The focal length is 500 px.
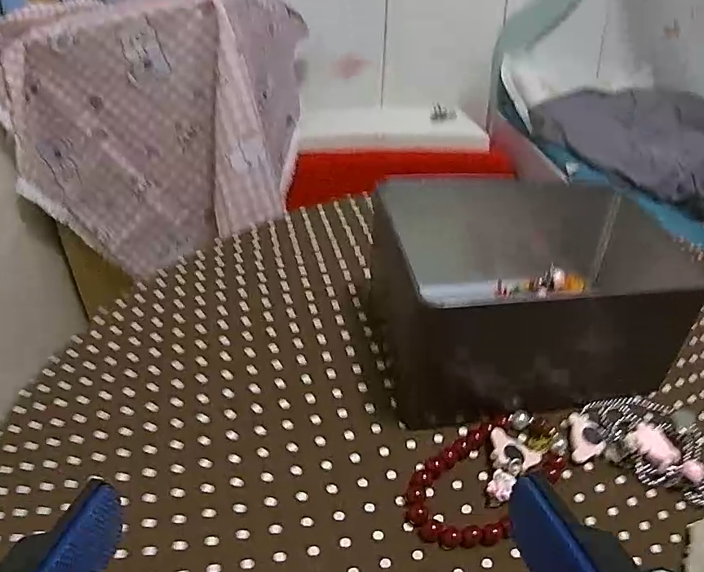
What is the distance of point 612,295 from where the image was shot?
6.81 inches

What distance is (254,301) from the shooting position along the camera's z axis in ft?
0.884

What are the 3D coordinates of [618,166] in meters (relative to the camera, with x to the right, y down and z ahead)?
(0.669, -0.313, 1.121)

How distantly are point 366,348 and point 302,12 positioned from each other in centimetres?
147.3

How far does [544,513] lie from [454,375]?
0.096 m

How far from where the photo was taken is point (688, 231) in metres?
0.954

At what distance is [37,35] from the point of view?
0.730m

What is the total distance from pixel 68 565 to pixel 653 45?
2.096m

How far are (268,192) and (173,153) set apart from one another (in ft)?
0.648

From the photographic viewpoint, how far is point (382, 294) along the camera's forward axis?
0.782 ft

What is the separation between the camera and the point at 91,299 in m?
1.088

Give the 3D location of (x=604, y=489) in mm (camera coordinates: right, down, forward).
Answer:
(106, 80, 178)

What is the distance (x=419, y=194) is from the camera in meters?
0.239

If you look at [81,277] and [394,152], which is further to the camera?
[394,152]

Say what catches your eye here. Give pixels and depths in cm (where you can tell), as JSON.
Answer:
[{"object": "red bead bracelet", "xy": [464, 491]}, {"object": "dark metal box", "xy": [533, 303], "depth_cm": 16.9}]

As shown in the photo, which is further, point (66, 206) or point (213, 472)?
point (66, 206)

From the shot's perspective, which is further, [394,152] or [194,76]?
[394,152]

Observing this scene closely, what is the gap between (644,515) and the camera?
0.166 m
